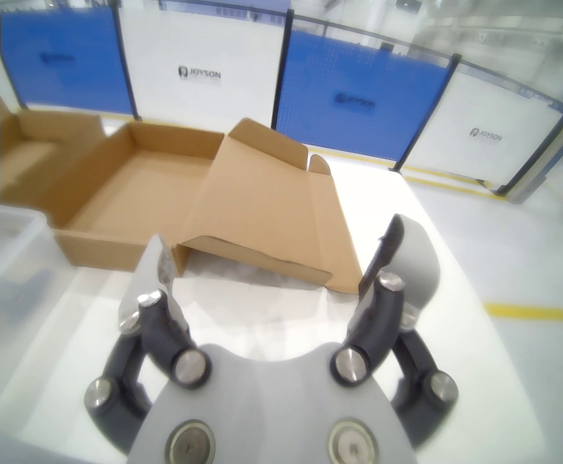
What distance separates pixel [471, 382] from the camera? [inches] 9.5
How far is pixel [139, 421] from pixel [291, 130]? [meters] 2.473
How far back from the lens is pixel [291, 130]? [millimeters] 2269
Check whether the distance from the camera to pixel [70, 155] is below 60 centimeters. Yes
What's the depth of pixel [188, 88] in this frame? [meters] 2.047
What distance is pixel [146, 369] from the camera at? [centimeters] 21.0
